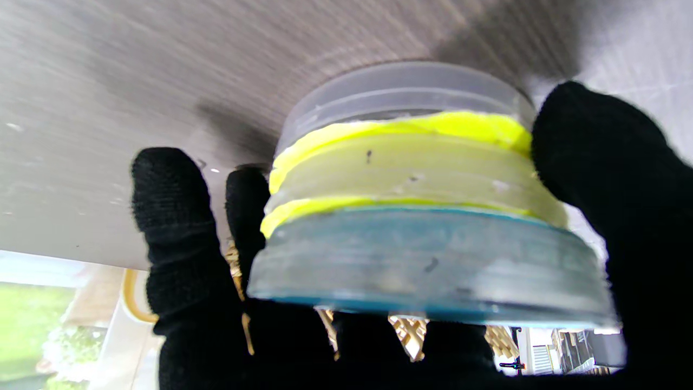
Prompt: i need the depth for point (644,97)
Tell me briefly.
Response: Seen from the camera, point (644,97) lies at a depth of 78 millimeters.

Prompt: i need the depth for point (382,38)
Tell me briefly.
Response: Seen from the camera, point (382,38) lies at a depth of 66 millimeters.

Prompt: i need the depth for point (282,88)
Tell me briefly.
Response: Seen from the camera, point (282,88) lies at a depth of 81 millimeters.

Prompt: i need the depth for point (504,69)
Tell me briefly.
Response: Seen from the camera, point (504,69) lies at a depth of 72 millimeters.

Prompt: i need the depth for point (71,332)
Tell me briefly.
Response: Seen from the camera, point (71,332) lies at a depth of 378 millimeters.

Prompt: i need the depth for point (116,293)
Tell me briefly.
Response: Seen from the camera, point (116,293) lies at a depth of 425 millimeters.

